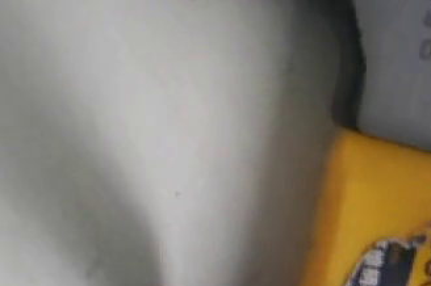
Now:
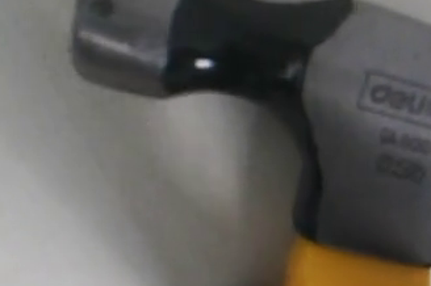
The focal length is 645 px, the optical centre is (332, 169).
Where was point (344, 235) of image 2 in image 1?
[386, 124]
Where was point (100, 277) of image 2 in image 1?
[141, 177]
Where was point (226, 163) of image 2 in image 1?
[265, 63]
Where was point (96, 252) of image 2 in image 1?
[137, 151]
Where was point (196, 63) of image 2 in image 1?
out of view
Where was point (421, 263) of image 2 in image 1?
out of view
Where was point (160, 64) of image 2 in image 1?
out of view
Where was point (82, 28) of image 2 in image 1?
out of view
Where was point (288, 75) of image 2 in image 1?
out of view
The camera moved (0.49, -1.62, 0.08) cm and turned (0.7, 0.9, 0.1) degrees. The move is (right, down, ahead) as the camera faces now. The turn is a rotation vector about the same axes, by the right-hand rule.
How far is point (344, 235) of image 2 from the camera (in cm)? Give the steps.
Same point in image 1: (386, 124)
Lens distortion: small
With the camera's turn undone = (386, 124) rotated by (-0.7, -0.9, -0.1) degrees = (376, 132)
Disparity in y = 132 - 235 = -103 px
Pixels from centre = 132 - 169 = -37 px
Depth = (focal length · move down - pixels from centre · move ahead) / disparity = (645 · (-1.62) - (-37) · 0.08) / (-103) = (-1044.9 - (-2.96)) / (-103) = -1041.94 / (-103) = 10.1 cm
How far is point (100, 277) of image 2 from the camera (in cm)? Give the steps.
Same point in image 1: (141, 177)
Lens distortion: small
With the camera's turn undone = (141, 177) rotated by (-0.7, -0.9, -0.1) degrees = (130, 185)
Disparity in y = 185 - 277 = -92 px
Pixels from centre = 185 - 169 = 16 px
Depth = (focal length · move down - pixels from centre · move ahead) / disparity = (645 · (-1.62) - 16 · 0.08) / (-92) = (-1044.9 - 1.28) / (-92) = -1046.18 / (-92) = 11.4 cm
